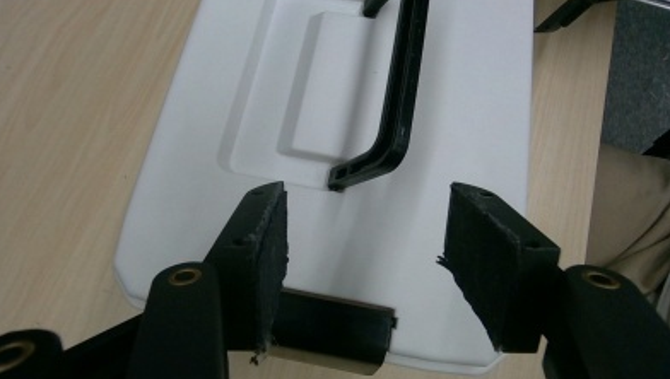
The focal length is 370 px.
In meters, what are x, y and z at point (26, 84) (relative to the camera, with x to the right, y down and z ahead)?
(-0.285, -0.097, 0.339)

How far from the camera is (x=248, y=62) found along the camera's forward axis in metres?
0.18

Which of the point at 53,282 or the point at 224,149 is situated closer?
the point at 224,149

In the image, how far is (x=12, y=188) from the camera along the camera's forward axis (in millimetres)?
312

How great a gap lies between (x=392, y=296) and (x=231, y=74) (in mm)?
128

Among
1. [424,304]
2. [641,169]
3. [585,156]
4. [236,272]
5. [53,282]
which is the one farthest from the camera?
[641,169]

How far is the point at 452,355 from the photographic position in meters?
0.15

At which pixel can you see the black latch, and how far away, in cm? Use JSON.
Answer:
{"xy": [332, 330], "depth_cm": 14.5}

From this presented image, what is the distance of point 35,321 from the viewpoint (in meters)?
0.28

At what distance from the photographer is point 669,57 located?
110.7 centimetres

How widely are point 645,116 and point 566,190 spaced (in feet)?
3.39

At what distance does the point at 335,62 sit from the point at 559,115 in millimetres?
258

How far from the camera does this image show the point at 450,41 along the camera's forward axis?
0.18 metres

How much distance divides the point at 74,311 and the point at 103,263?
4.0 centimetres

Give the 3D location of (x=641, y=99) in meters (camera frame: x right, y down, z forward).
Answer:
(0.895, -0.262, 1.071)

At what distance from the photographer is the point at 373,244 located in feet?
0.51

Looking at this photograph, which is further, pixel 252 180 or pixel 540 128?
pixel 540 128

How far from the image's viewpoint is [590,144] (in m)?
0.33
